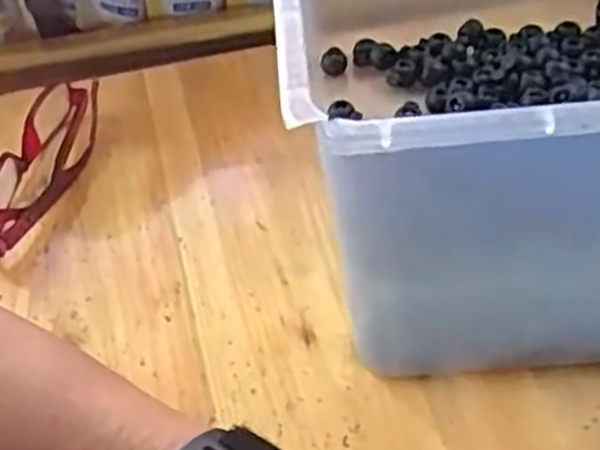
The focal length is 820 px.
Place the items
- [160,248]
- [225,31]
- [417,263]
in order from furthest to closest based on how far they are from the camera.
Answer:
[225,31] → [160,248] → [417,263]

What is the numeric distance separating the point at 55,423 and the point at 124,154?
23.0cm

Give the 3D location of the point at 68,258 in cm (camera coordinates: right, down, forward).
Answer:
(-11.6, 1.7, 40.9)

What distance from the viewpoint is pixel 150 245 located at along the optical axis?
0.42m

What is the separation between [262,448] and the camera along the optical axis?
0.25 meters

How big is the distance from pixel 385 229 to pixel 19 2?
386 mm

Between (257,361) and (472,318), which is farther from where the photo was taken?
(257,361)

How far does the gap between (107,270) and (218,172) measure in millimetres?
90

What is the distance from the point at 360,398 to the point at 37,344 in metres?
0.13

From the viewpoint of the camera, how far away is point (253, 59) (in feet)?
1.74

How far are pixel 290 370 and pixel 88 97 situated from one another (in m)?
0.23

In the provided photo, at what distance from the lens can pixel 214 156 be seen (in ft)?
1.53

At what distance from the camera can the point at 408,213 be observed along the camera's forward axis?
10.58 inches

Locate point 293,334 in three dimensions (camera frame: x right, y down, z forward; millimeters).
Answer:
(-3, 50, 367)

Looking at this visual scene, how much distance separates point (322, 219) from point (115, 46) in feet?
0.78

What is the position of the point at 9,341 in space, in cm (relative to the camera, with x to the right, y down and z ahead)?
(-10.7, 4.3, 29.5)

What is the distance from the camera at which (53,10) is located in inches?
23.56

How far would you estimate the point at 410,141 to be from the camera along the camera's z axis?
0.24 metres

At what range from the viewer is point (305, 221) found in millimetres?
420

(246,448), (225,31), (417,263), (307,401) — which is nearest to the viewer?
(246,448)

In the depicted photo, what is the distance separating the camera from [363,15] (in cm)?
58.5

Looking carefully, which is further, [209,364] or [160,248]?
[160,248]

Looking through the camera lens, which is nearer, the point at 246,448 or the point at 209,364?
the point at 246,448
